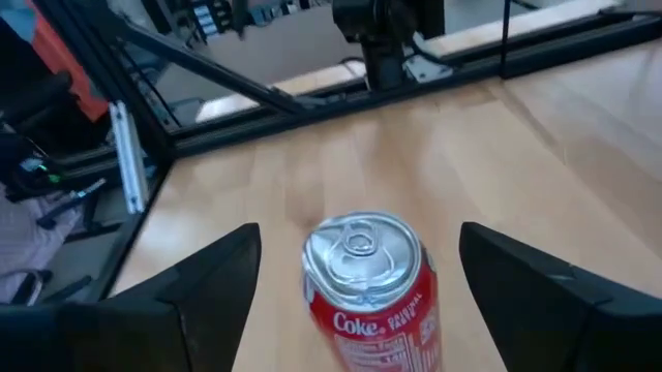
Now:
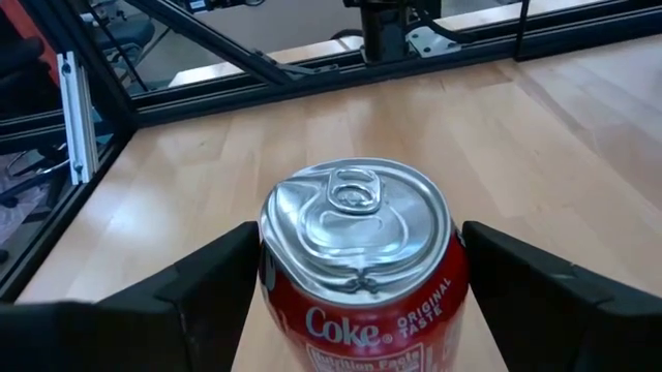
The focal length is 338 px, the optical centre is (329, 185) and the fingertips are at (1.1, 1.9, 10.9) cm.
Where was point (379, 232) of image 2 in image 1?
[375, 266]
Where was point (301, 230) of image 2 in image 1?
[329, 266]
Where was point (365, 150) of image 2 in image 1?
[372, 169]
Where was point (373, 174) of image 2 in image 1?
[373, 224]
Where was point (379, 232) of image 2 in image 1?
[375, 266]
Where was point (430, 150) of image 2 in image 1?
[427, 166]
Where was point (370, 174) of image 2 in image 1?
[371, 224]
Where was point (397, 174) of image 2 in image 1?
[389, 221]
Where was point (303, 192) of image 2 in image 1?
[329, 238]
